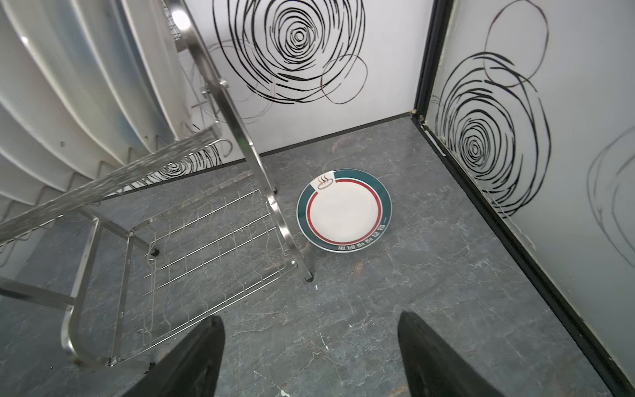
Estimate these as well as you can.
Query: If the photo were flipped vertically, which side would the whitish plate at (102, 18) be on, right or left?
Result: left
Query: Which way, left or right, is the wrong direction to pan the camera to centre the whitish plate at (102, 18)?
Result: right
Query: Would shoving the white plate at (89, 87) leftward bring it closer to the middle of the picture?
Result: no
